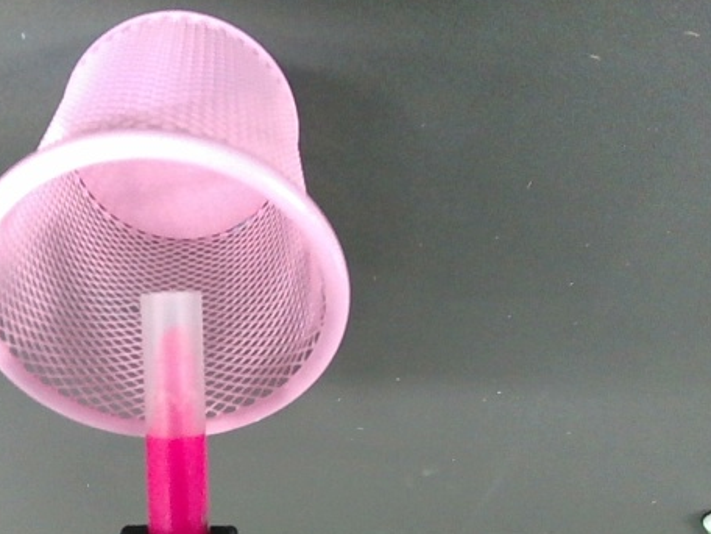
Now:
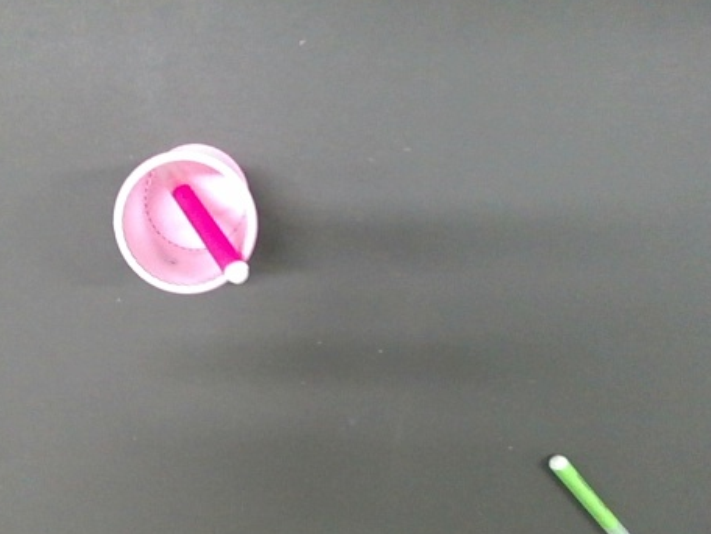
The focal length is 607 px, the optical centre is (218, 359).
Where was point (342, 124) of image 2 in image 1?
out of view
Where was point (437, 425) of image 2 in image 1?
[554, 478]
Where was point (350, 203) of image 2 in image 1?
[512, 153]
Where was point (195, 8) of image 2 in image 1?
out of view
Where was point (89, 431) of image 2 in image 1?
[13, 478]
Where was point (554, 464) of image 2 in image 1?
out of view
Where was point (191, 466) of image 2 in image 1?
hidden
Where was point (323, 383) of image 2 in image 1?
[390, 429]
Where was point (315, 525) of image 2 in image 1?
out of view
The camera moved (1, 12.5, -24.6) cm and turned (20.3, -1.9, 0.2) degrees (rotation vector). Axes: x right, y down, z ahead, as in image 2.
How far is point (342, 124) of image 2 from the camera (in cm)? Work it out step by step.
Same point in image 1: out of view, so can't triangulate
Estimated depth ≈ 44.5 cm
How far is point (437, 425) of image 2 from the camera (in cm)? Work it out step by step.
Same point in image 1: (554, 478)
Lens distortion: small
Corrected for the turn = (554, 478) rotated by (-20.3, 1.9, -0.2) degrees = (636, 734)
Shift in y = 734 − 425 = 309 px
Pixels from centre = 734 − 359 = 375 px
Depth = (focal length × move down − pixels from centre × move ahead) / shift = (607 × 12.5 − 375 × (-24.6)) / 309 = (7587.5 − (-9225)) / 309 = 16812.5 / 309 = 54.4 cm
